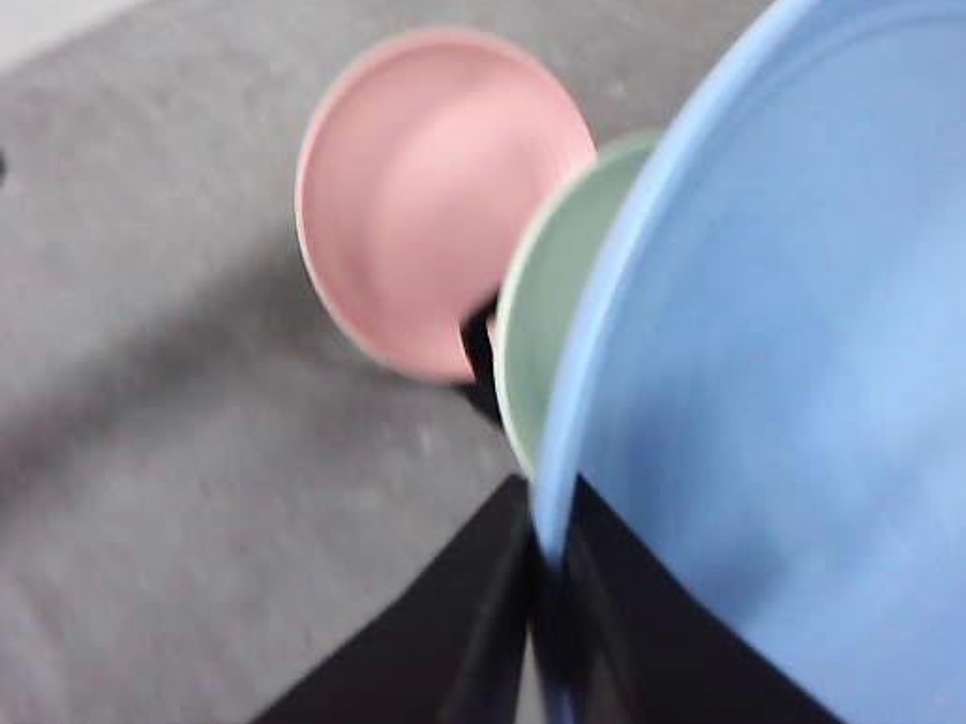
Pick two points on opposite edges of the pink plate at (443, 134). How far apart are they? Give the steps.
True size ≈ 18.4 cm
Edges: (343, 329), (507, 44)
Size in pixels = √((507 - 343)² + (329 - 44)²) = 329 px
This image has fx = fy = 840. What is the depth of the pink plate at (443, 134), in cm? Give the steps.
Distance = focal length × true size / size in pixels = 840 × 18.4 / 329 = 47.0 cm
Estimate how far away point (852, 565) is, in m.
0.165
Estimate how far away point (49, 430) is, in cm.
52.3
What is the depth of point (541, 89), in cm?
48.1
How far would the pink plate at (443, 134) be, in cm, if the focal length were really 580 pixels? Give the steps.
Distance = focal length × true size / size in pixels = 580 × 18.4 / 329 = 32.4 cm
